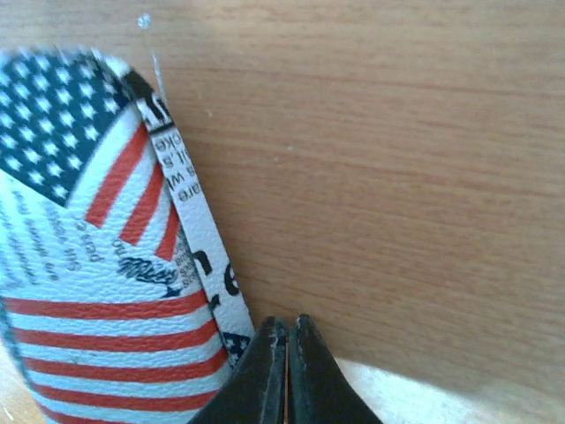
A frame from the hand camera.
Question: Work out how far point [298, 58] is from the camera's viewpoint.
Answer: 2.9 inches.

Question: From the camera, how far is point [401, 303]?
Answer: 3.2 inches.

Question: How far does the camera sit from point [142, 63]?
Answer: 3.7 inches.

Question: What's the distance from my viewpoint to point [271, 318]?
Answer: 3.5 inches.

